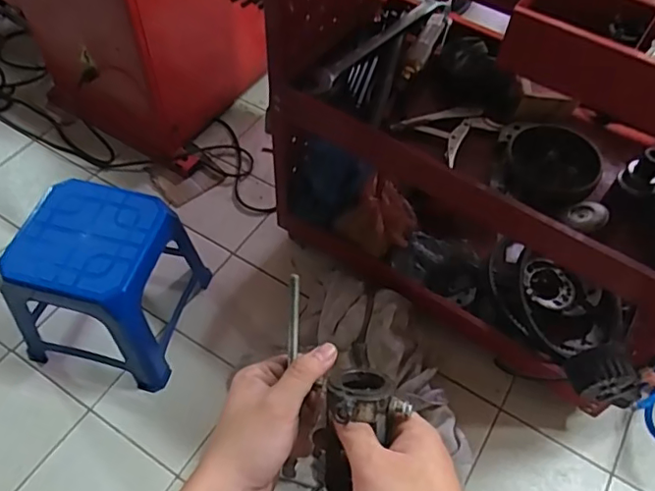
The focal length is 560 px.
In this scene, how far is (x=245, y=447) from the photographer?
391 millimetres

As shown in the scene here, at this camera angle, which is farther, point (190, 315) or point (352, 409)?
point (190, 315)

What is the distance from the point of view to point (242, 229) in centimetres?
123.9

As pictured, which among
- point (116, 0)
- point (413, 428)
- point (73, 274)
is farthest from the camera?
point (116, 0)

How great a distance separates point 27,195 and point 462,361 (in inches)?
41.10

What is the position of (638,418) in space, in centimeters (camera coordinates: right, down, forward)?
(55.3, 30.8, 100.6)

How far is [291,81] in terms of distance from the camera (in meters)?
0.90

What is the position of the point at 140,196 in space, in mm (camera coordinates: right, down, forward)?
(-319, -83, 948)

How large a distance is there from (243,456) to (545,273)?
32.27 inches

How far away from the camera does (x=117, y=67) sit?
1.22 m

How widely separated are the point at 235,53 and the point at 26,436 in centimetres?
93.6

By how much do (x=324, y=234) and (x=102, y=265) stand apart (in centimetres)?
43.0

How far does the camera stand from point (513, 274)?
103.9 centimetres

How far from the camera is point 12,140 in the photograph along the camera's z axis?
54.88 inches

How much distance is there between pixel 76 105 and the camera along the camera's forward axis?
4.402 feet

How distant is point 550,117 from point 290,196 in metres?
0.48

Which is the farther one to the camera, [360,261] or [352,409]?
[360,261]

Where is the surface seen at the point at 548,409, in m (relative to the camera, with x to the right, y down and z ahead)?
(0.396, 0.295, 1.012)

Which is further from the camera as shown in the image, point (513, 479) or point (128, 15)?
point (128, 15)

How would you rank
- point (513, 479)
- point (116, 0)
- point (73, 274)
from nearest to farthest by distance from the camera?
1. point (73, 274)
2. point (513, 479)
3. point (116, 0)

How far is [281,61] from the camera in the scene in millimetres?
849

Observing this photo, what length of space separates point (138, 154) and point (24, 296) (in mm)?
546

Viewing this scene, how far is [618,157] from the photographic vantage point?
0.91 metres
